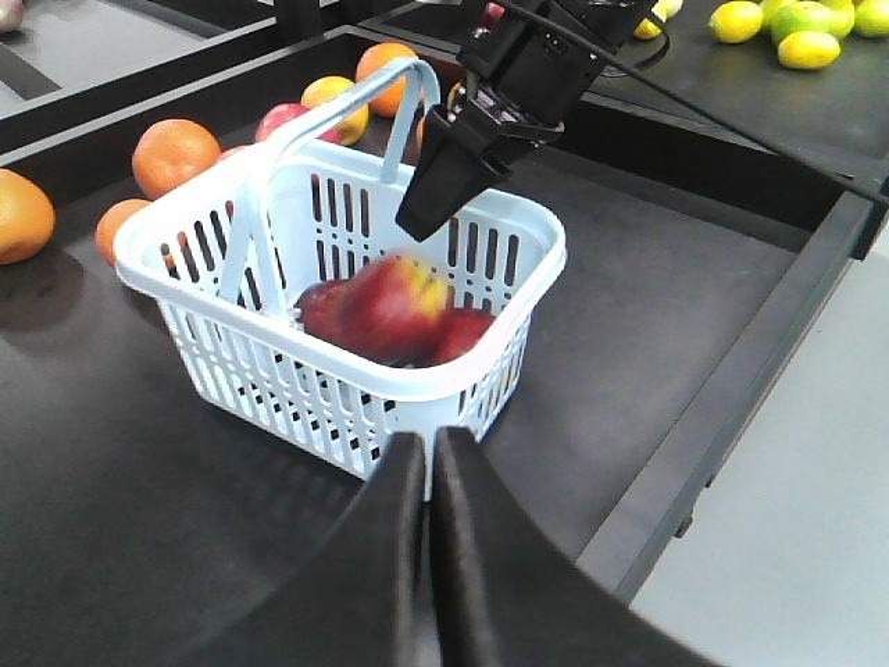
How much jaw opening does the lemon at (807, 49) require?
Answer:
Maybe 5.1 cm.
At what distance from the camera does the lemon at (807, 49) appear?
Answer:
The depth is 96.0 cm.
